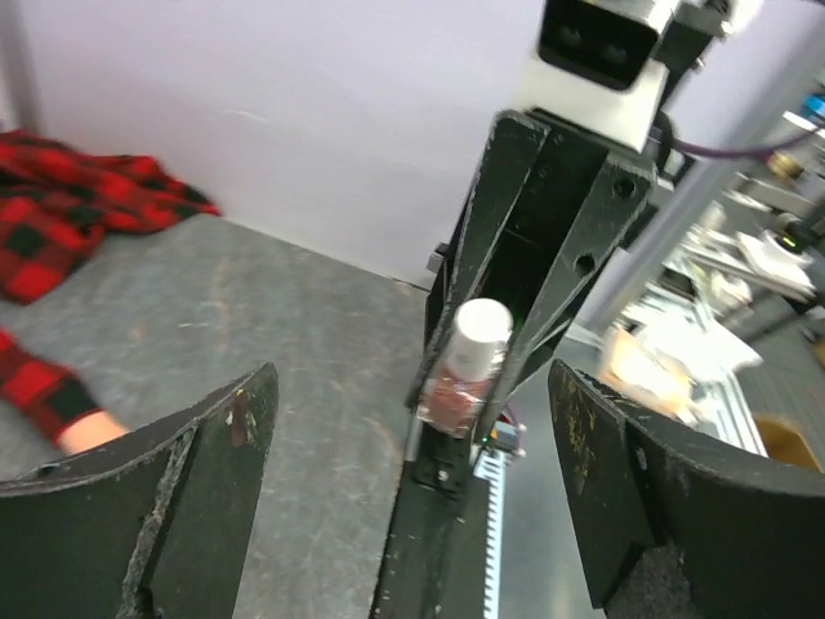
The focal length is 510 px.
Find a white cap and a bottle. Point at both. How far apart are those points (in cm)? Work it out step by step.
White cap: at (482, 323), depth ≈ 15.4 cm
Bottle: at (456, 386), depth ≈ 17.5 cm
Gap across the image ≈ 2.3 cm
Depth gap = 17.5 - 15.4 = 2.1 cm
Total distance = √(gap across the image² + depth gap²) = √(2.3² + 2.1²) = 3.1 cm
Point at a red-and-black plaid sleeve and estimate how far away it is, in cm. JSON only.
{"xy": [47, 392], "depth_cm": 48.9}
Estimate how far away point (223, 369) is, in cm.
62.8
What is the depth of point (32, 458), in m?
0.49
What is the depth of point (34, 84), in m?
0.78
